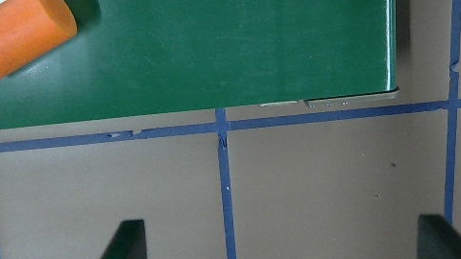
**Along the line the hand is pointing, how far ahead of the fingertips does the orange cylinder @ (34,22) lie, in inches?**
6.8 inches

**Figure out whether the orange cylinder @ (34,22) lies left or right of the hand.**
left

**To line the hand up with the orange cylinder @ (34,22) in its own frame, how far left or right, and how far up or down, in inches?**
left: 6.6 inches; up: 2.8 inches

